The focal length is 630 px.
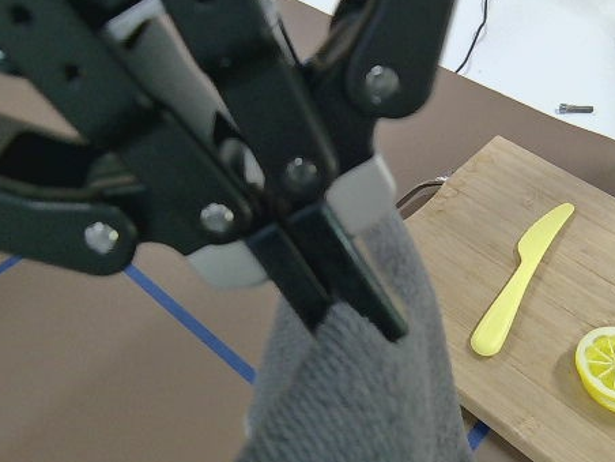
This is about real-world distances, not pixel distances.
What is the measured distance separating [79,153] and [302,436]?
0.233ft

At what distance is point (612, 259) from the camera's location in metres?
0.495

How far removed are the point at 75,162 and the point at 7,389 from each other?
0.428 m

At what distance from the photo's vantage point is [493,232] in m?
0.525

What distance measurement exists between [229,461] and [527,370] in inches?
8.66

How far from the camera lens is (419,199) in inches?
22.65

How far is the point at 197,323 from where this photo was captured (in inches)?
20.17

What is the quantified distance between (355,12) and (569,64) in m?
0.848

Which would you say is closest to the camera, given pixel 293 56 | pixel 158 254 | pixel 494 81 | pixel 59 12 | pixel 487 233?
pixel 59 12

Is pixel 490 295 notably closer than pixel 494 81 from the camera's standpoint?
Yes

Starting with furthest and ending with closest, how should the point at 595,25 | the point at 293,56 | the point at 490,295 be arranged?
the point at 595,25
the point at 490,295
the point at 293,56

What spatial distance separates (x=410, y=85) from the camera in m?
0.110

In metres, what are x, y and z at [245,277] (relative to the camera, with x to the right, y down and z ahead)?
(-0.013, 0.009, 0.129)

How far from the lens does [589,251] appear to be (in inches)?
19.79

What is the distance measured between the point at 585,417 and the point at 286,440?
14.19 inches

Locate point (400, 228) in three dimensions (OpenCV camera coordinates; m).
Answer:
(0.025, -0.001, 0.167)

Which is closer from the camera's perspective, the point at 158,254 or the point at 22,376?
the point at 22,376

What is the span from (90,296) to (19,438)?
12.5cm

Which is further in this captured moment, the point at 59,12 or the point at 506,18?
the point at 506,18

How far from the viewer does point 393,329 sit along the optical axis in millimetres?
136

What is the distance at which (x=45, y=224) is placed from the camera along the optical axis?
114 millimetres

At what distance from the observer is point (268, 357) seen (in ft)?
0.519

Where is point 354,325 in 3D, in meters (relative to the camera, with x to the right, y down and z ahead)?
(0.010, 0.020, 0.131)
